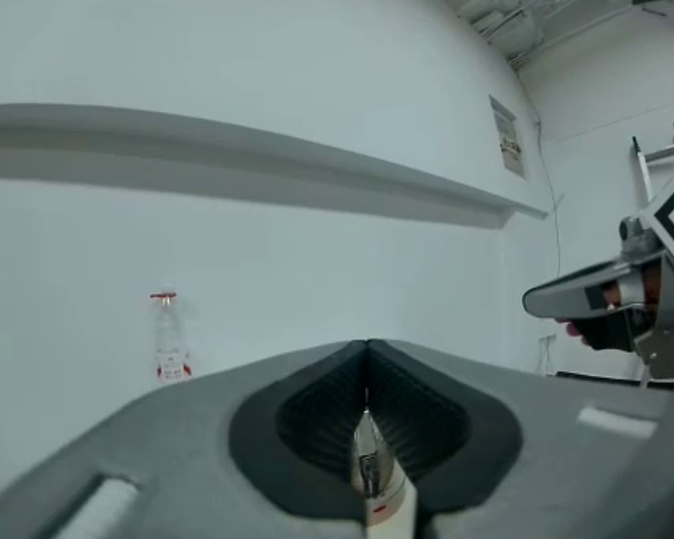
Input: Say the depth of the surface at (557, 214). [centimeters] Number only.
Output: 142.2
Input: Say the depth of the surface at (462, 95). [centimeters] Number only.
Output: 91.4
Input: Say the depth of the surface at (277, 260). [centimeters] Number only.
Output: 70.3
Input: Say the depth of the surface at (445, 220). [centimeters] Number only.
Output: 102.3
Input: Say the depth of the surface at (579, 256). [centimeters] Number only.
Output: 131.6
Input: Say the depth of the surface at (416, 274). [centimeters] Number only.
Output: 94.5
